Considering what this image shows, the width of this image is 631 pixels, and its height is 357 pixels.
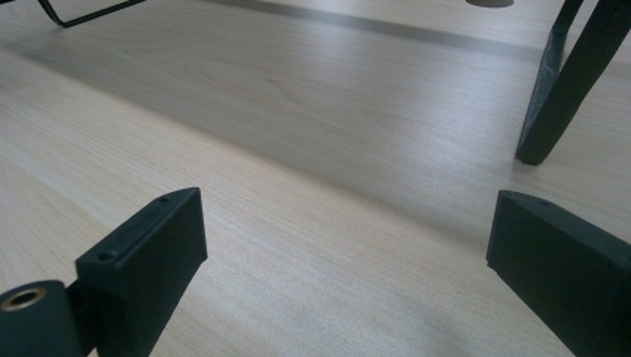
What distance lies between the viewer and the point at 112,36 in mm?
414

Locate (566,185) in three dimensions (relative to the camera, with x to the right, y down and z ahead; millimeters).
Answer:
(154, 4, 196)

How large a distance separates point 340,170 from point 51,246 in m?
0.18

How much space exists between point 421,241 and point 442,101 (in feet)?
0.47

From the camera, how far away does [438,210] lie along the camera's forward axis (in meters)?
0.19

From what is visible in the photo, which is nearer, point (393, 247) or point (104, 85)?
point (393, 247)

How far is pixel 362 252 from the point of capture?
17.2 cm

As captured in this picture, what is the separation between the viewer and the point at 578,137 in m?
0.23

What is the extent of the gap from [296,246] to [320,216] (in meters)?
0.02

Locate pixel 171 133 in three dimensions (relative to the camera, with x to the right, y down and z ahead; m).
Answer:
(-0.114, -0.036, 0.258)

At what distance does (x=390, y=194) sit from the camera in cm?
20.0

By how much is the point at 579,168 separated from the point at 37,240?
1.104ft

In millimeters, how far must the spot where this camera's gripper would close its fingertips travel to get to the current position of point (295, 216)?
84

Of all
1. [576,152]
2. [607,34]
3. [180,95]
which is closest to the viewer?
[607,34]

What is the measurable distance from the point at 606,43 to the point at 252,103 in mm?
231

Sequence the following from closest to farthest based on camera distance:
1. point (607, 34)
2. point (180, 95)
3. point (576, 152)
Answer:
point (607, 34)
point (576, 152)
point (180, 95)

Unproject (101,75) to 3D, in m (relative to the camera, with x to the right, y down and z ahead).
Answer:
(-0.222, -0.108, 0.335)

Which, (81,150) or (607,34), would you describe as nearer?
(607,34)

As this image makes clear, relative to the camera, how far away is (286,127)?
25.5 centimetres

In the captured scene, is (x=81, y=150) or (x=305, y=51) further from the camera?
(x=305, y=51)

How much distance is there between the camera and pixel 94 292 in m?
0.06

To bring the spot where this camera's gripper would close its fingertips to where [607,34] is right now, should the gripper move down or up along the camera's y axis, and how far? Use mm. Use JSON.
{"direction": "up", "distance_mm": 68}

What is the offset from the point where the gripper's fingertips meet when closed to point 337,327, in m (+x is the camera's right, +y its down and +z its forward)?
(0.001, 0.061, 0.034)

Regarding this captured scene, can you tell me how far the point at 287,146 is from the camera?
0.782 ft

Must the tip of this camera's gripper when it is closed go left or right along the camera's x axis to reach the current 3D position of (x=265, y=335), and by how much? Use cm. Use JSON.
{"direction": "left", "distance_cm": 3.1}

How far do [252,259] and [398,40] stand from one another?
29.6 cm

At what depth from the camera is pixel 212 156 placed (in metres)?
0.23
